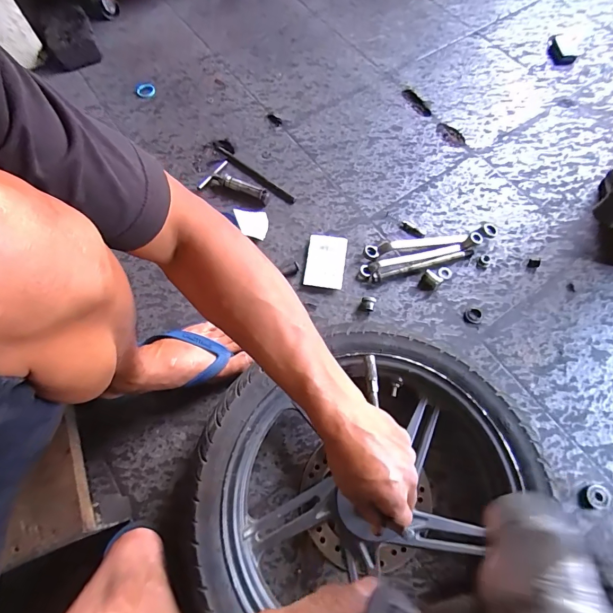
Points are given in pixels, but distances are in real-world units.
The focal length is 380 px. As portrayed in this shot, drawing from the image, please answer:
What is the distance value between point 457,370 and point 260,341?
0.319 m

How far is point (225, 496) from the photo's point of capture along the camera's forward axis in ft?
1.559

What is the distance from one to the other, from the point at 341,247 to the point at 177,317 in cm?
31.6

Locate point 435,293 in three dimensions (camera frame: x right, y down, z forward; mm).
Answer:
(229, -23, 673)

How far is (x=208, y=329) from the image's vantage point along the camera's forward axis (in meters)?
0.610

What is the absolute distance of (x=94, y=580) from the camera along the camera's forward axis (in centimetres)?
42.3

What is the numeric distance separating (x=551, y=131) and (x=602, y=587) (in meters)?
0.831

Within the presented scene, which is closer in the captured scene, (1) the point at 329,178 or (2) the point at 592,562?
(2) the point at 592,562

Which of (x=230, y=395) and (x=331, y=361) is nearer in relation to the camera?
(x=331, y=361)

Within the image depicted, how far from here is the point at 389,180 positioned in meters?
0.770

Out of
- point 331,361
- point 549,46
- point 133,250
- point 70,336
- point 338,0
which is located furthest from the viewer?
point 338,0

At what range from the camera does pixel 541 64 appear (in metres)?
0.896

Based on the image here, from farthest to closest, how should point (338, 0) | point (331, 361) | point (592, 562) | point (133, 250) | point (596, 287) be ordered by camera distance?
1. point (338, 0)
2. point (596, 287)
3. point (592, 562)
4. point (331, 361)
5. point (133, 250)

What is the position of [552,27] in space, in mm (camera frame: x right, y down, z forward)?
(623, -705, 953)

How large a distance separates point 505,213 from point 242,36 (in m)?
0.777

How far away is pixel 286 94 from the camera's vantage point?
877 mm

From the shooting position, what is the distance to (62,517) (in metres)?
0.446

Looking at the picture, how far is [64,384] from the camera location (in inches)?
10.39

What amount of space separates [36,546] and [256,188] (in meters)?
0.626

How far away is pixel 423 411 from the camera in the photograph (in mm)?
547

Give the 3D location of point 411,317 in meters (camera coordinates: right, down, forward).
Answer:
(0.184, 0.020, 0.659)

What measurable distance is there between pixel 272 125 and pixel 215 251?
2.044 feet

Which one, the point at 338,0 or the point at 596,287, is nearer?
the point at 596,287
